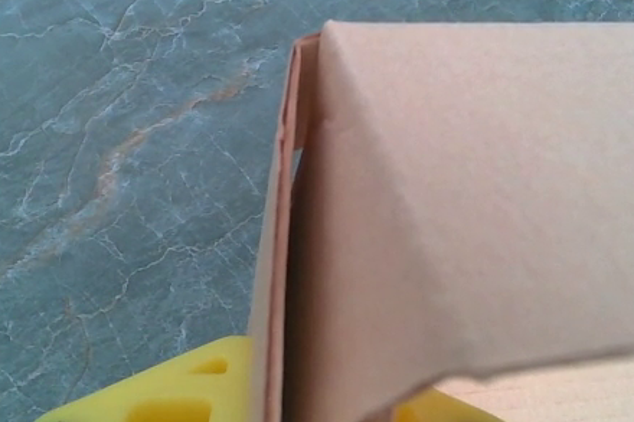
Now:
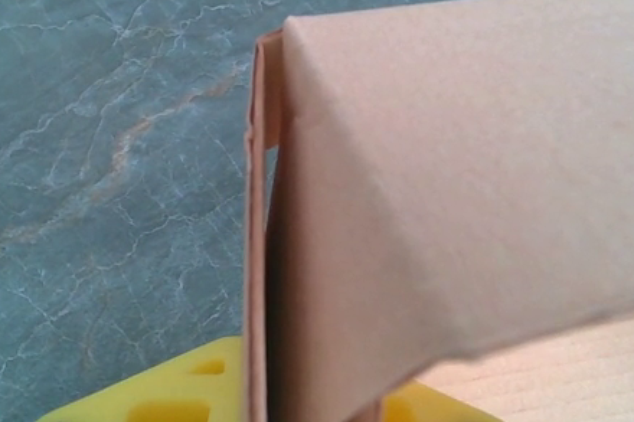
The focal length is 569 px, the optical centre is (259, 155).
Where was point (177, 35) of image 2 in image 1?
[176, 33]
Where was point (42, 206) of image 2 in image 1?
[11, 243]
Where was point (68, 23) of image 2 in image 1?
[48, 29]
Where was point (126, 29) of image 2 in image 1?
[115, 31]
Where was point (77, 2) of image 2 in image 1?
[59, 5]
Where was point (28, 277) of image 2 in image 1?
out of view
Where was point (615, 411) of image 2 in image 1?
out of view
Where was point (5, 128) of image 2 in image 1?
out of view
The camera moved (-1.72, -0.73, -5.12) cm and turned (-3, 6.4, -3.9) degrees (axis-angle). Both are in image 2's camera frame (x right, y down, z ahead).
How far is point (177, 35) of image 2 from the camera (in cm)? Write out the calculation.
Match in image 1: (176, 33)
Lens distortion: small
With the camera's turn undone = (176, 33) rotated by (3, -6.4, 3.9) degrees = (118, -9)
Shift in x = 118 − 177 = -59 px
Pixels from centre = 118 − 259 = -141 px
Depth = (focal length × move right − pixels from centre × move ahead) ÷ shift = (569 × (-1.72) − (-141) × (-5.12)) ÷ (-59) = (-978.68 − 721.92) ÷ (-59) = -1700.6 ÷ (-59) = 28.8 cm
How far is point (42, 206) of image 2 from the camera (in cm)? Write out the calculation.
Match in image 1: (11, 243)
Lens distortion: small
With the camera's turn undone = (11, 243) rotated by (3, -6.4, 3.9) degrees = (-72, 197)
Shift in x = -72 − 42 = -114 px
Pixels from centre = -72 − 259 = -331 px
Depth = (focal length × move right − pixels from centre × move ahead) ÷ shift = (569 × (-1.72) − (-331) × (-5.12)) ÷ (-114) = (-978.68 − 1694.72) ÷ (-114) = -2673.4 ÷ (-114) = 23.5 cm
